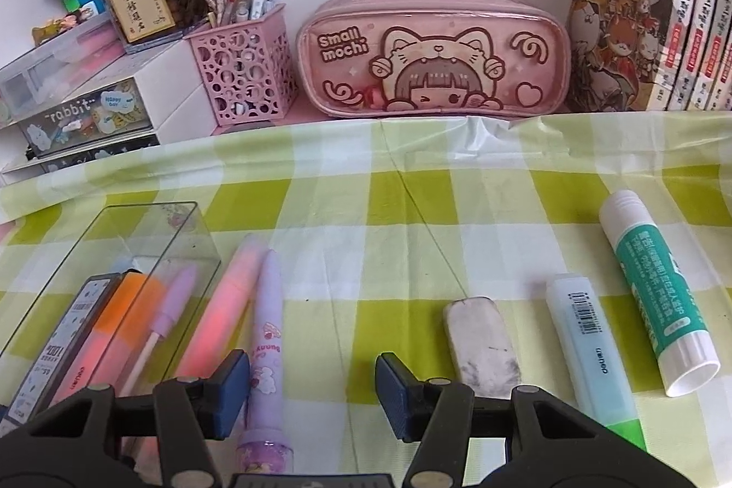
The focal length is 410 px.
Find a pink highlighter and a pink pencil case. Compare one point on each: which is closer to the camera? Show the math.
Pink highlighter: at (206, 349), depth ≈ 17.6 cm
Pink pencil case: at (400, 48), depth ≈ 26.9 cm
Depths: 17.6 < 26.9
Closer to the camera: pink highlighter
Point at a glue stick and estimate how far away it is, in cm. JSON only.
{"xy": [637, 248], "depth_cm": 15.0}
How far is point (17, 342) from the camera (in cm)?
22.0
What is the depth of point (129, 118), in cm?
27.6
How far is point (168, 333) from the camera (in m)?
0.193
